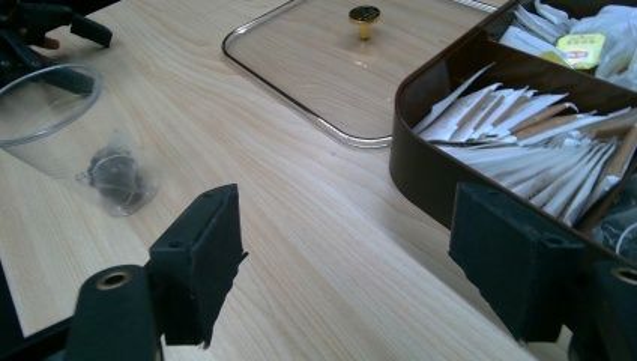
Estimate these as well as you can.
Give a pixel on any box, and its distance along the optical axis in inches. 437,151, 7.0 inches
